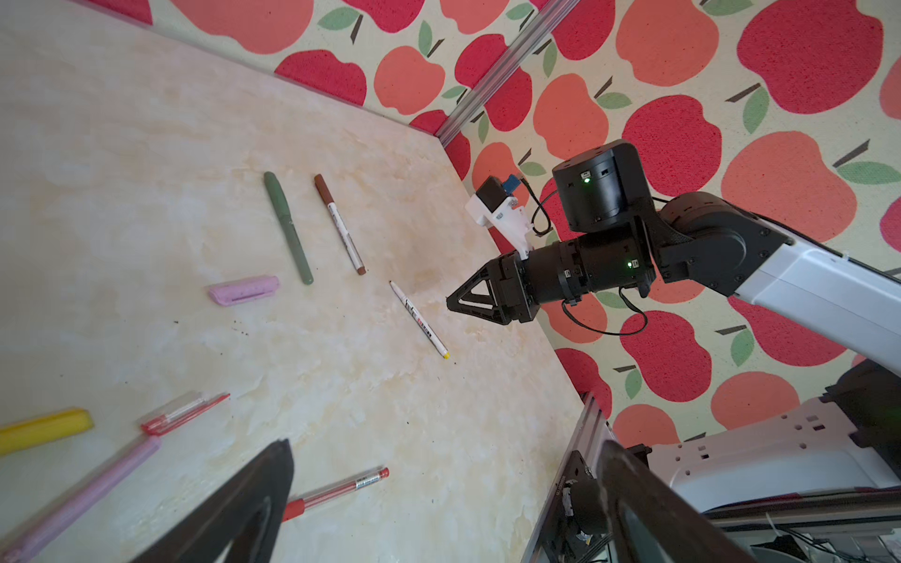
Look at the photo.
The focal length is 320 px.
**Question:** Which of the gripper's sides, left or right, faces the white-and-brown plastic pen located at (317,180) from the wrist camera's view?
**Answer:** left

**Question:** If the camera pans right, will the dark green pen located at (270,180) drift toward the middle of the frame?
**Answer:** no

